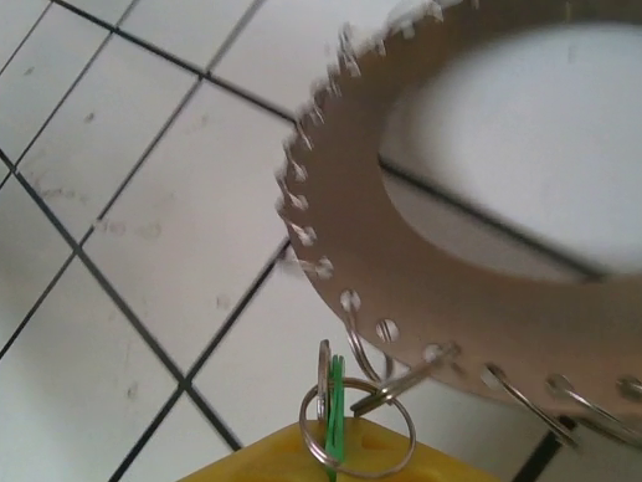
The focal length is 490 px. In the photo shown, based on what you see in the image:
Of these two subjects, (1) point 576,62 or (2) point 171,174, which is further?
(2) point 171,174

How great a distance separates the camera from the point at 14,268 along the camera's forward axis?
0.806 feet

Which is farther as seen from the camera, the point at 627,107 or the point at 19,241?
the point at 19,241

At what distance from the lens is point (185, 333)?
0.18 metres

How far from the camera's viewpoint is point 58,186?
0.26 meters

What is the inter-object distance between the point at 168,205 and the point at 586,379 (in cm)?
16.9

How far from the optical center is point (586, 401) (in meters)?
0.09

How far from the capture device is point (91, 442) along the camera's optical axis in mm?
178

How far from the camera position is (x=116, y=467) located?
0.551ft

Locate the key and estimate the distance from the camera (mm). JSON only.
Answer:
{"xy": [332, 435], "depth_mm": 79}

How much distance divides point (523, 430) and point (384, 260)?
5.3 cm

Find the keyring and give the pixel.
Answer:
(436, 364)

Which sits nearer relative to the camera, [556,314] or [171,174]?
[556,314]

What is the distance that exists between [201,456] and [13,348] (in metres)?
0.12

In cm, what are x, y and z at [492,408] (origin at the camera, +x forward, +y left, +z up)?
(12.0, -4.3, -4.2)

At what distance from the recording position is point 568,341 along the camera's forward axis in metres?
0.10

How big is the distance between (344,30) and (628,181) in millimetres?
121

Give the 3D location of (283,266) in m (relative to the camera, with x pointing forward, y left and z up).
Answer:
(0.167, 0.013, -0.009)

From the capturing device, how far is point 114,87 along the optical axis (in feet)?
0.87

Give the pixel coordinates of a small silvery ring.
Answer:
(363, 432)
